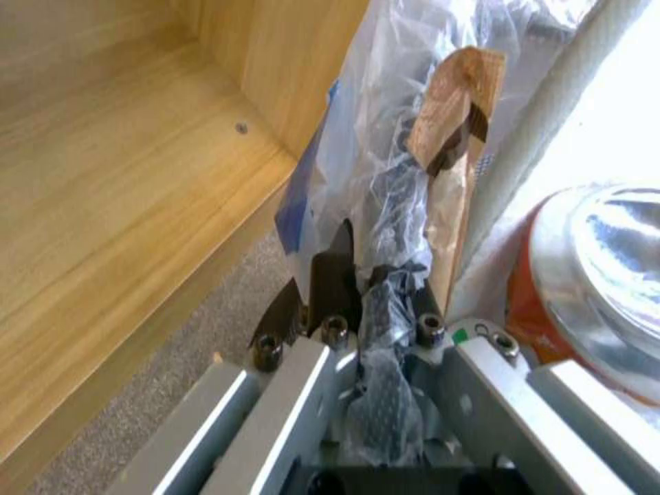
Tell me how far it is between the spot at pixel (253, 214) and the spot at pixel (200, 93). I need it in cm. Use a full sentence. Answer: The estimated distance from the spot at pixel (200, 93) to the spot at pixel (253, 214) is 13.1cm.
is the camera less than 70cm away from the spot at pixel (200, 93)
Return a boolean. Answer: True
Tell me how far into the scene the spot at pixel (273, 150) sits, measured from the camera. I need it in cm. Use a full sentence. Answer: The spot at pixel (273, 150) has a depth from the camera of 39.3cm.
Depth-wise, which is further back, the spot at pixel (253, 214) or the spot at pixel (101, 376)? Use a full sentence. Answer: Of the two, the spot at pixel (253, 214) and the spot at pixel (101, 376), the farther is the spot at pixel (253, 214).
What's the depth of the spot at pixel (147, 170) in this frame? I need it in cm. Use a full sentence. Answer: Measured from the camera, the spot at pixel (147, 170) is 32.0cm away.
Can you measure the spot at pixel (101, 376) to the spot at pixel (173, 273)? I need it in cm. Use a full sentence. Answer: The actual distance between the spot at pixel (101, 376) and the spot at pixel (173, 273) is close to 7.9cm.
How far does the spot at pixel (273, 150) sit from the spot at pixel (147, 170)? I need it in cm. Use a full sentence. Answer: The spot at pixel (273, 150) lies at a distance from the spot at pixel (147, 170) of about 13.6cm.
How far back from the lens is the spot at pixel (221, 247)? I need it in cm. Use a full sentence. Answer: Relative to the camera, the spot at pixel (221, 247) sits at a depth of 32.8cm.
